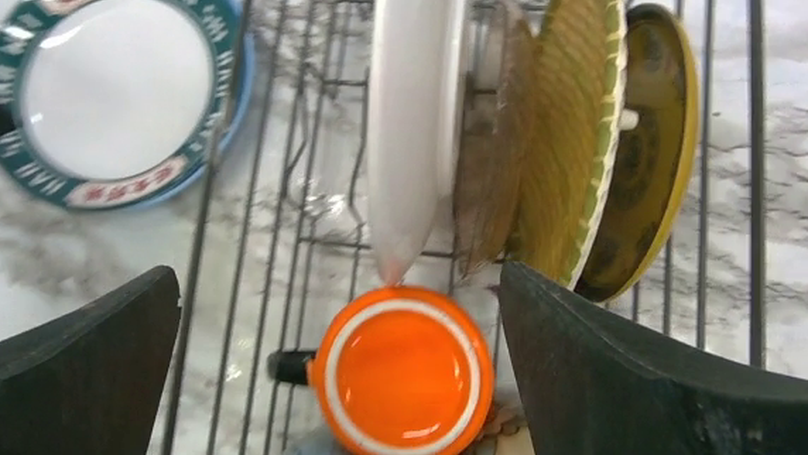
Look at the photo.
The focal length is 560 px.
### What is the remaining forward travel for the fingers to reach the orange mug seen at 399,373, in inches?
0.9 inches or so.

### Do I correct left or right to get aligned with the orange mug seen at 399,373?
Right, that's it.

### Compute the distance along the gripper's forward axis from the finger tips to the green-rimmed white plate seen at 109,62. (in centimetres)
The green-rimmed white plate seen at 109,62 is 27.4 centimetres ahead.

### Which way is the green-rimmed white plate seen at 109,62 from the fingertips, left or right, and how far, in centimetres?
Maybe 18.3 centimetres to the left.

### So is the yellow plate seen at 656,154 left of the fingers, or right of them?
Looks like right.

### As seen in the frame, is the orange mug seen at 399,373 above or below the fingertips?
The orange mug seen at 399,373 appears below the fingertips in the frame.

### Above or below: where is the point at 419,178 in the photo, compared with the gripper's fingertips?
In the photo, the point at 419,178 is above the gripper's fingertips.

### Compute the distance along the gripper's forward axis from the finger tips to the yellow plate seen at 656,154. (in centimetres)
Approximately 7.8 centimetres.

